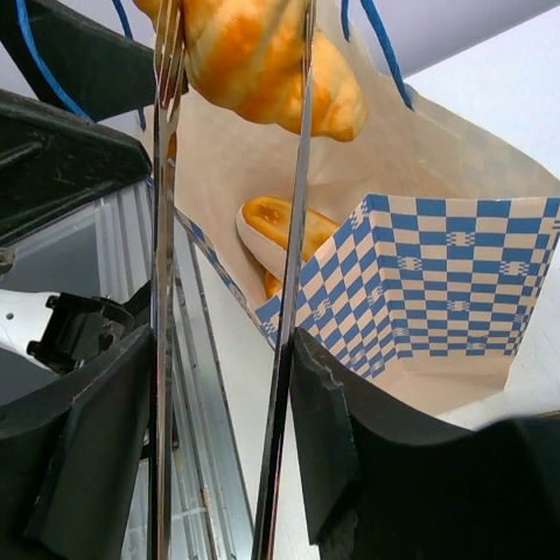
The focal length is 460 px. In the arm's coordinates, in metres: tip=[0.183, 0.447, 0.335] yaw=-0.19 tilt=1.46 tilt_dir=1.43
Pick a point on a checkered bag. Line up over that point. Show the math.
Checkered bag: pixel (421, 291)
Going straight down, the gripper lands at: (361, 484)
Error right in the image ≈ 0.071 m
Error up in the image ≈ 0.068 m
Image right, in the arm's axes = (cos(yaw), sin(yaw)) = (cos(-0.19), sin(-0.19)) = (0.982, -0.189)
Image up, in the arm's axes = (-sin(yaw), cos(yaw)) = (0.189, 0.982)
Move = error right × image right + error up × image up = 0.071 × (0.982, -0.189) + 0.068 × (0.189, 0.982) = (0.083, 0.053) m
Goal = tip + move = (0.183, 0.447) + (0.083, 0.053) = (0.266, 0.500) m
Distance to move = √(0.083² + 0.053²) = 0.098 m
Lined up already (within 0.02 m)? 0.098 ≥ 0.02, so no
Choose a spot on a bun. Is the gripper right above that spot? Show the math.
Bun: pixel (243, 43)
Going straight down, the gripper lands at: (361, 484)
Error right in the image ≈ 0.024 m, ignoring height (the point only appears left of the landing spot because of the viewpoint)
Error up in the image ≈ 0.082 m
Image right, in the arm's axes = (cos(yaw), sin(yaw)) = (cos(-0.19), sin(-0.19)) = (0.982, -0.189)
Image up, in the arm's axes = (-sin(yaw), cos(yaw)) = (0.189, 0.982)
Move = error right × image right + error up × image up = 0.024 × (0.982, -0.189) + 0.082 × (0.189, 0.982) = (0.039, 0.076) m
Goal = tip + move = (0.183, 0.447) + (0.039, 0.076) = (0.222, 0.523) m
Distance to move = √(0.039² + 0.076²) = 0.085 m
Lined up (within 0.02 m)? 0.085 ≥ 0.02, so no
